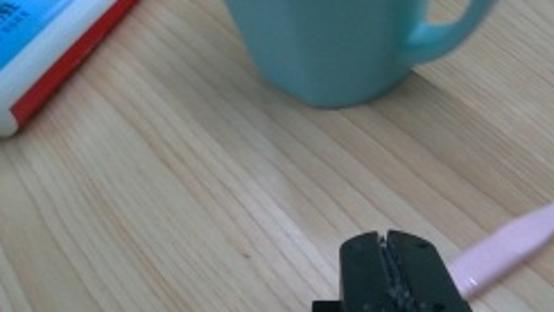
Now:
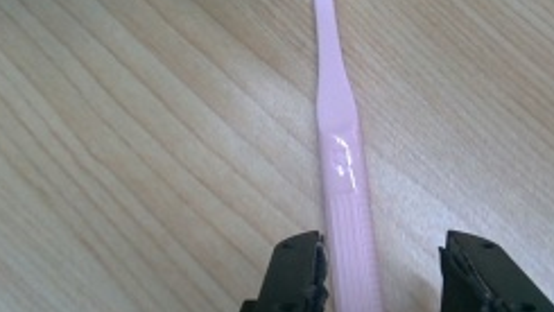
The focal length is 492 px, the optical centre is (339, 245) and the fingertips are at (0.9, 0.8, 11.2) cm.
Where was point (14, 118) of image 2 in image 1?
[275, 249]
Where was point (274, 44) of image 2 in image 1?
[521, 201]
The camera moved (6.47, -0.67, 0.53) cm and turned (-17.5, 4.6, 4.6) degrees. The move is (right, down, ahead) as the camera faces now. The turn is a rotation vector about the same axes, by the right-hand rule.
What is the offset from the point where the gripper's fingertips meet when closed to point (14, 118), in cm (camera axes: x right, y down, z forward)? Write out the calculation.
In image 1: (275, 249)
Lens distortion: small
Without the rotation = (275, 249) rotated by (17.5, -4.6, -4.6) degrees = (225, 101)
Shift in x = 225 - 14 = 211 px
Pixels from centre = 225 - 339 = -114 px
Depth = (focal length * move right - pixels from centre * move ahead) / shift = (492 * 6.47 - (-114) * 0.53) / 211 = (3183.24 - (-60.42)) / 211 = 3243.66 / 211 = 15.4 cm
Right of the camera = (x - centre x) * depth / focal length = (14 - 339) * 15.4 / 492 = -10.2 cm
Down from the camera = (y - centre y) * depth / focal length = (118 - 245) * 15.4 / 492 = -4.0 cm
From the fingertips = (right, down, depth) - fingertips = (-10.2, -4.0, 15.4) - (0.9, 0.8, 11.2) = (-11.1, -4.8, 4.2) cm
Between the fingers? no
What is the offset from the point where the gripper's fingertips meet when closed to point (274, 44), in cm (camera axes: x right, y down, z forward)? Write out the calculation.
In image 1: (521, 201)
Lens distortion: small
Without the rotation = (521, 201) rotated by (17.5, -4.6, -4.6) degrees = (479, 29)
Shift in x = 479 - 274 = 205 px
Pixels from centre = 479 - 339 = 140 px
Depth = (focal length * move right - pixels from centre * move ahead) / shift = (492 * 6.47 - 140 * 0.53) / 205 = (3183.24 - 74.2) / 205 = 3109.04 / 205 = 15.2 cm
Right of the camera = (x - centre x) * depth / focal length = (274 - 339) * 15.2 / 492 = -2.0 cm
Down from the camera = (y - centre y) * depth / focal length = (44 - 245) * 15.2 / 492 = -6.2 cm
From the fingertips = (right, down, depth) - fingertips = (-2.0, -6.2, 15.2) - (0.9, 0.8, 11.2) = (-2.9, -7.0, 4.0) cm
Between the fingers? no
